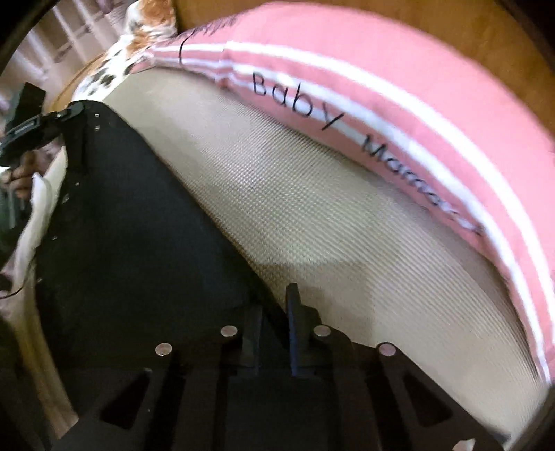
How far does the spot at 391,355 lie from the point of view of this shot? [centimetres] Leave out the unit. 6.2
Tell me which of the spot at 186,274 and the spot at 165,121 sits nearer to the lens. spot at 186,274
Tell me how far into the scene the black fabric pants at 131,222 sits, measured from the camera. [centimetres] Leave out the unit. 16.7
what depth is the spot at 419,292 at
[centimetres] Leave out the unit. 12.4
Report the depth value at the spot at 295,207. [centimetres] Leave out the unit. 15.9
